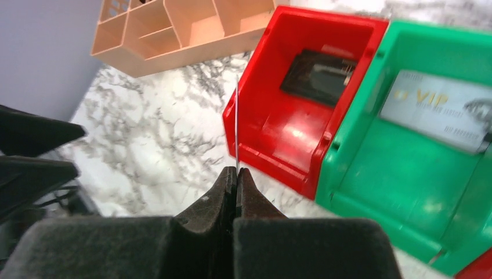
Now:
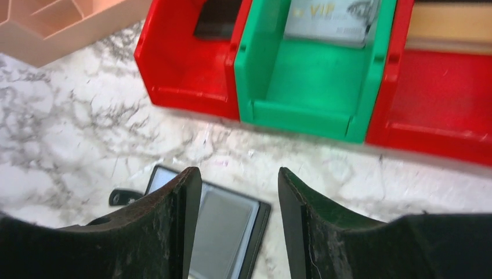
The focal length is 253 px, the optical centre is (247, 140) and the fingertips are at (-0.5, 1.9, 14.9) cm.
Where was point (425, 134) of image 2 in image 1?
out of view
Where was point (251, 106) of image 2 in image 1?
[330, 196]
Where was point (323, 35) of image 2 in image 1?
[426, 129]
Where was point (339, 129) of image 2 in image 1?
[424, 253]
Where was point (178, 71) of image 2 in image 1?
[259, 126]
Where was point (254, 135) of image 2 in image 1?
[326, 212]
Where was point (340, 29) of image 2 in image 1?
[449, 128]
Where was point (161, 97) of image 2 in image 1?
[240, 152]
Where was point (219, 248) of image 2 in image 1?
out of view
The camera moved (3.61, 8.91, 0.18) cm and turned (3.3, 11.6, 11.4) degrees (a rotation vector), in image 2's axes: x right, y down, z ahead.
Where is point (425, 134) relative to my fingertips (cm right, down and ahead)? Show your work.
Match in image 1: out of view, so can't triangulate
Depth by eye: about 19.6 cm
Right of the camera: about 14.0 cm
Down from the camera: about -0.5 cm
Offset = (right, down, depth) - fingertips = (14.0, -0.5, 19.6) - (-0.5, 1.9, 14.9) = (14.5, -2.4, 4.7) cm
Would the fingertips close on that exact spot? no
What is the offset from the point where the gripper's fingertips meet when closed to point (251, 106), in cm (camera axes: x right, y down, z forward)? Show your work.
Match in image 1: (330, 196)
Lens distortion: small
With the camera's turn undone = (330, 196) rotated by (-3.3, -11.6, -11.4) degrees = (287, 196)
Disparity in y = 196 - 106 = 90 px
Pixels from centre = 196 - 140 = 56 px
Depth = (focal length * move down - pixels from centre * move ahead) / disparity = (253 * 8.91 - 56 * 0.18) / 90 = (2254.23 - 10.08) / 90 = 2244.15 / 90 = 24.9 cm
Right of the camera = (x - centre x) * depth / focal length = (251 - 247) * 24.9 / 253 = 0.4 cm
Down from the camera = (y - centre y) * depth / focal length = (106 - 140) * 24.9 / 253 = -3.3 cm
Offset = (right, down, depth) - fingertips = (0.4, -3.3, 24.9) - (-0.5, 1.9, 14.9) = (0.9, -5.2, 10.0) cm
Would the fingertips close on that exact spot? no
